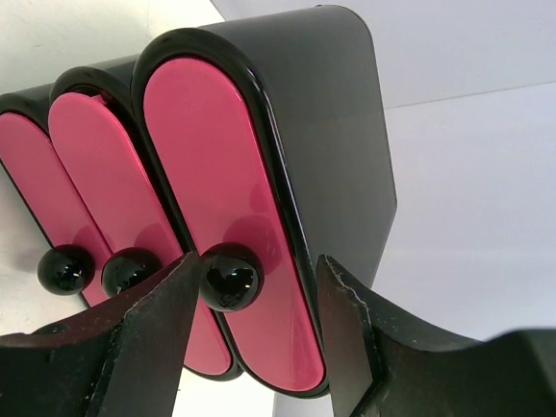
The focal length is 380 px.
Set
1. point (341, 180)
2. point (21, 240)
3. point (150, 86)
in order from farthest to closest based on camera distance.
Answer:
point (21, 240), point (341, 180), point (150, 86)

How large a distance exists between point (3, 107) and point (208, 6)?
28.8 cm

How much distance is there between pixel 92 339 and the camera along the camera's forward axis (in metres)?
0.063

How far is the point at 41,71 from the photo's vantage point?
0.814 ft

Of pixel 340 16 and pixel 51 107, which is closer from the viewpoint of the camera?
pixel 51 107

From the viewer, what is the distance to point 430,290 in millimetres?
503

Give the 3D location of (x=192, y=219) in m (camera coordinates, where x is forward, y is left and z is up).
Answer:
(0.176, 0.040, -0.005)

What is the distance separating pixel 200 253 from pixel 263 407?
1.234ft

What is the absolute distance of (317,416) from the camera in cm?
51.5

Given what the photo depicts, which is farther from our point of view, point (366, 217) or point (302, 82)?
point (366, 217)

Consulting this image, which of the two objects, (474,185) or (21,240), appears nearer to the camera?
(21,240)

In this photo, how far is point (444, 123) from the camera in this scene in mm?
571

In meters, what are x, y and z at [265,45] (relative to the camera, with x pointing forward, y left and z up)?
(0.151, 0.005, 0.065)

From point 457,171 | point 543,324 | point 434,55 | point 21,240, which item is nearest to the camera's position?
point 21,240

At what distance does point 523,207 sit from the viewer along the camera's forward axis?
0.484 metres

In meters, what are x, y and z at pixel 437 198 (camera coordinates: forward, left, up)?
(0.539, -0.227, 0.014)

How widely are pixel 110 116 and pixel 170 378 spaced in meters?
0.112

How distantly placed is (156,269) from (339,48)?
0.160m

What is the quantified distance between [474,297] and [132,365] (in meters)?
0.494

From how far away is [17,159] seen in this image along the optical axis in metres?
0.207

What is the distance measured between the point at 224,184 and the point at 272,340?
3.50 inches

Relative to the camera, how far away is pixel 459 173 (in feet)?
1.761

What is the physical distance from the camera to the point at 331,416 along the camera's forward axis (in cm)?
50.7
